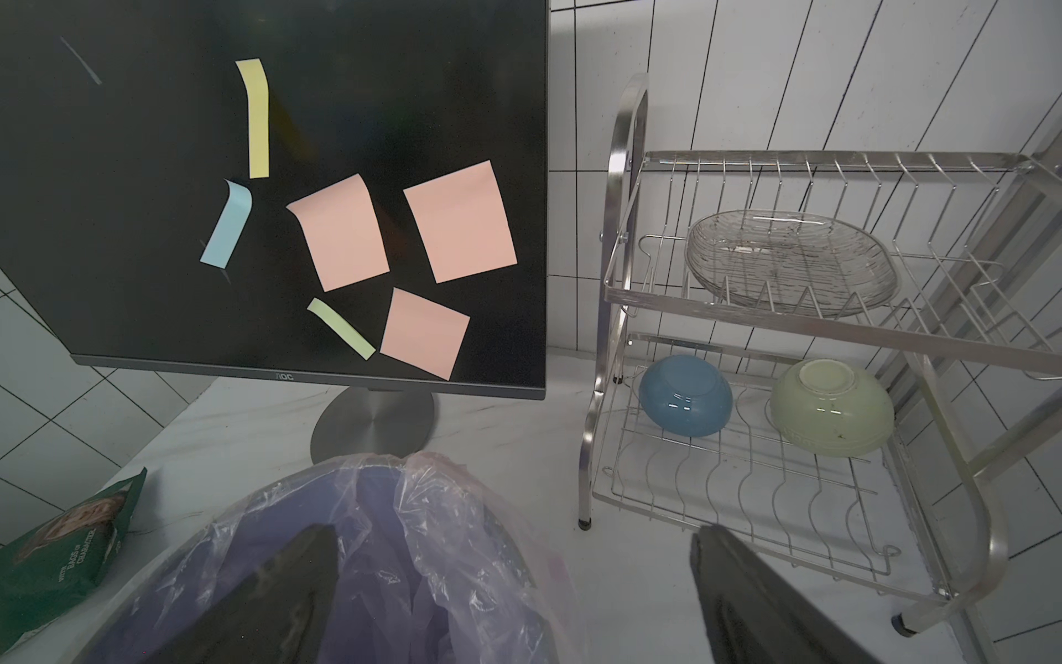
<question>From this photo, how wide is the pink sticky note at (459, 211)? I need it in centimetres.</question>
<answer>7.7 cm.</answer>
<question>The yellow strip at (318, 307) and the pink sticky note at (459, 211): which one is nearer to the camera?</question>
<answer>The pink sticky note.</answer>
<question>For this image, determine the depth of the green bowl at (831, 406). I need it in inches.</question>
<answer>16.1 in.</answer>
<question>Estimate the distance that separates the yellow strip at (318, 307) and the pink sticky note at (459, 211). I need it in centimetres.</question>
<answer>18.4 cm.</answer>
